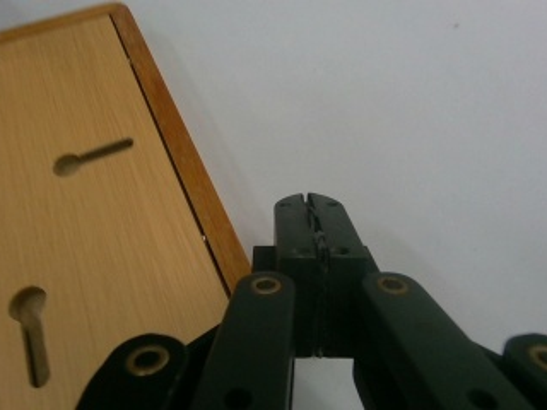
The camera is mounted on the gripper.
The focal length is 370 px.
Find the depth of the point at x=188, y=311. Reply in plain English. The point at x=188, y=311 is at a depth of 4.1 in.
Is the distance from the camera to the point at x=117, y=262 smaller than the distance from the camera to the point at x=438, y=55? Reply YES or NO. YES.
How far does the camera sit from the point at x=529, y=260? Reply in plain English. The point at x=529, y=260 has a depth from the camera of 5.3 in.
How far is the point at x=24, y=251 away from the point at x=438, y=55? Reply in plain English. Between the point at x=24, y=251 and the point at x=438, y=55, the distance is 7.9 in.
How far does the camera sit from the point at x=223, y=303? Reply in plain English. The distance between the camera and the point at x=223, y=303 comes out to 4.2 in.
At what distance from the camera does the point at x=24, y=251 appear? Reply in plain English. The point at x=24, y=251 sits 4.5 in from the camera.
